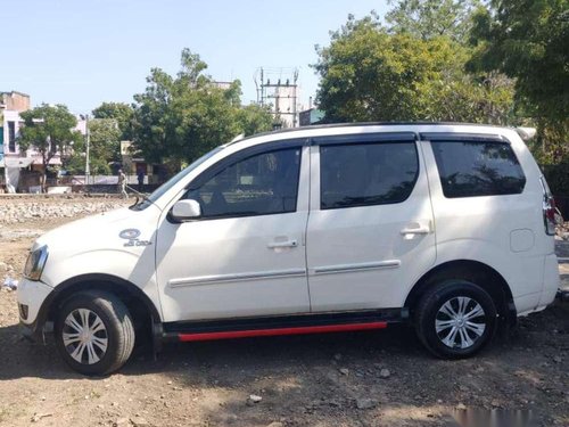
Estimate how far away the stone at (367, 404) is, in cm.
463.3
